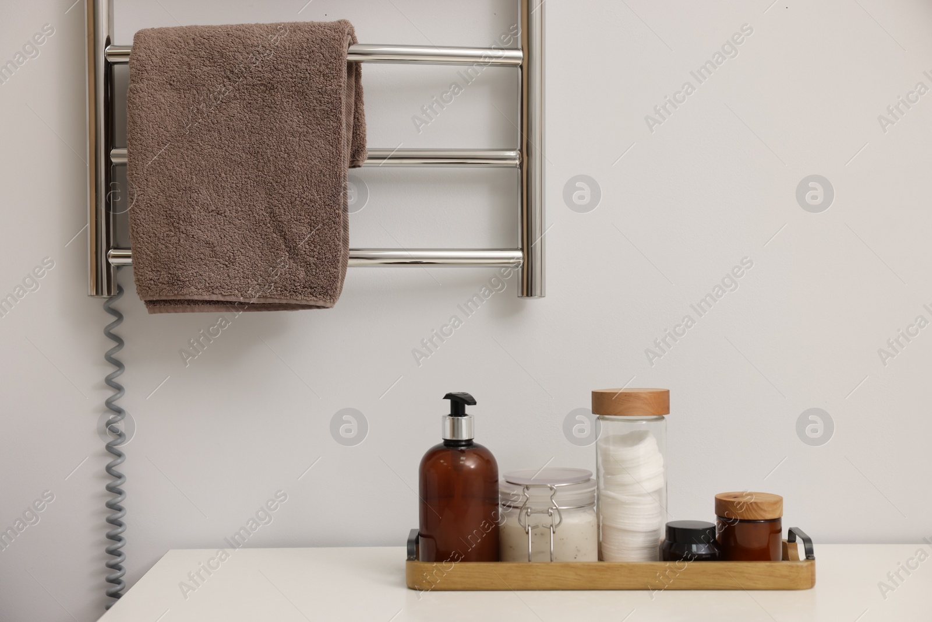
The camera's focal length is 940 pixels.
<question>Please compute the straight-line distance between the brown terry towel @ (242, 165) and the wooden tray @ (617, 575). (in cm)</question>
<answer>54.2cm.</answer>
<question>For a two-finger grasp, how wide is the amber soap dispenser bottle (cm)?</question>
<answer>7.3cm.</answer>
<question>Do you know how wide the brown terry towel @ (242, 165) is (cm)?</question>
<answer>23.0cm.</answer>
<question>How much jaw opening does the glass jar @ (631, 471) require (cm)?</question>
<answer>6.5cm.</answer>
<question>Between the chrome metal tube @ (397, 54) and the amber soap dispenser bottle, which object is physically bigger?</question>
<answer>The chrome metal tube.</answer>
<question>How long is it, the glass jar @ (631, 471) (cm)?</question>
<answer>16.5cm.</answer>
<question>Please tell me the depth of the brown terry towel @ (242, 165) as seen from the camera. (in cm)</question>
<answer>94.5cm.</answer>
